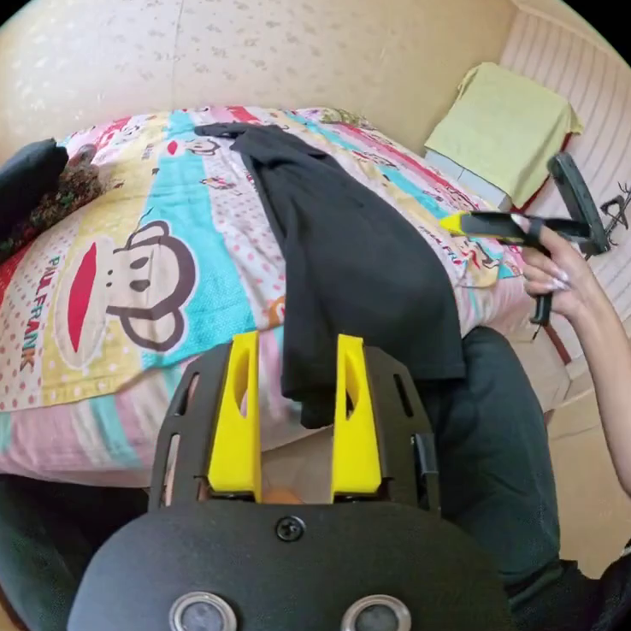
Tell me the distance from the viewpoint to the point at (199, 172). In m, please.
0.470
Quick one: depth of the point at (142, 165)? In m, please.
0.447
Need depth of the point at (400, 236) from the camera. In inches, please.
15.4
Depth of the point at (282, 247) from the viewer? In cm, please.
33.0
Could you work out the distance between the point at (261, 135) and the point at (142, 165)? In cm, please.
34.7
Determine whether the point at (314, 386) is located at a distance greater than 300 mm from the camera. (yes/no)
no
